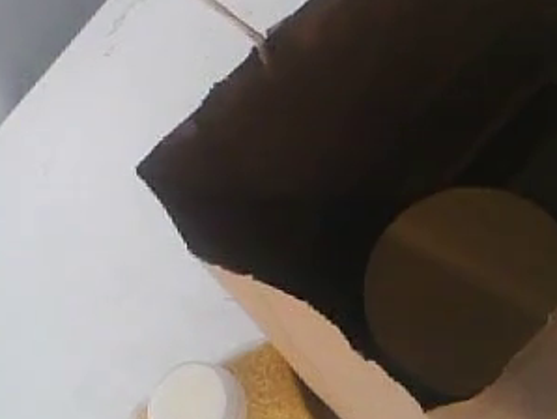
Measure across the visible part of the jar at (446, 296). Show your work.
Physical span ≈ 9.2 cm
Edge pixels: (389, 360), (531, 203)
Span in pixels = √((531 − 389)² + (360 − 203)²) = 212 px
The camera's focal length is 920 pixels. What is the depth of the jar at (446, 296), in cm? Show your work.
Distance = focal length × physical span / span in pixels = 920 × 9.2 / 212 = 39.9 cm
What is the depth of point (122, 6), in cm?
79.7
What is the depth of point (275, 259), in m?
0.424
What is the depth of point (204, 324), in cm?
60.5
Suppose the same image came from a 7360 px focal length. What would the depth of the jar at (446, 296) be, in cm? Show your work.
Distance = focal length × physical span / span in pixels = 7360 × 9.2 / 212 = 319.4 cm
